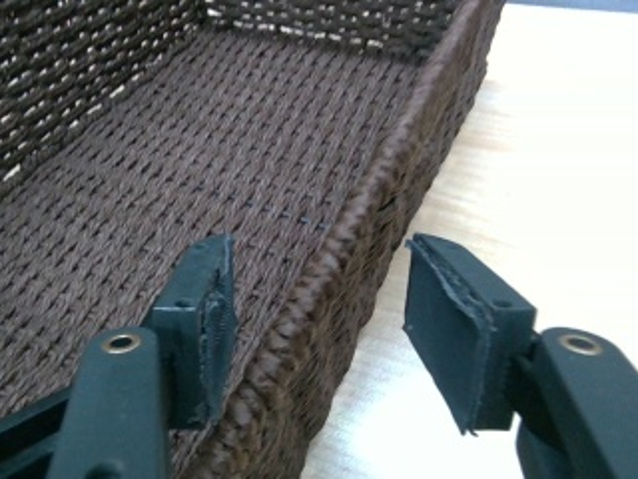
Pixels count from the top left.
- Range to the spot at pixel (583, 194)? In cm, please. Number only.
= 26.6
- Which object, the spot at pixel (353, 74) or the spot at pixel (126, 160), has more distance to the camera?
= spot at pixel (353, 74)
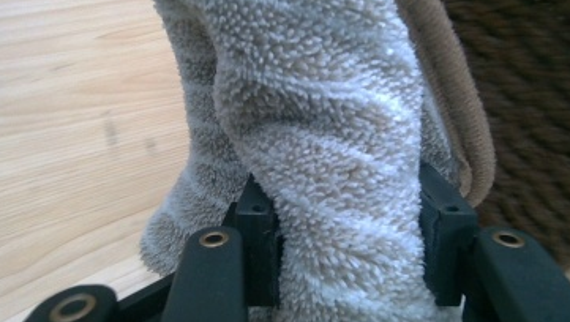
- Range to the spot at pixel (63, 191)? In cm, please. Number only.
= 19.4
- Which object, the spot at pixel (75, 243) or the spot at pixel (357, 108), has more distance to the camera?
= spot at pixel (75, 243)
